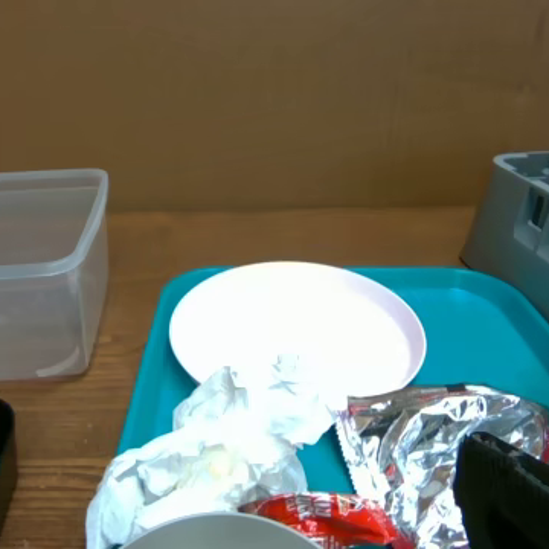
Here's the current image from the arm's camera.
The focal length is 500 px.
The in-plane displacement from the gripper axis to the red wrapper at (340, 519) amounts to 57 mm right and 137 mm down.
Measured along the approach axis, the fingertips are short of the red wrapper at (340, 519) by 90 mm.
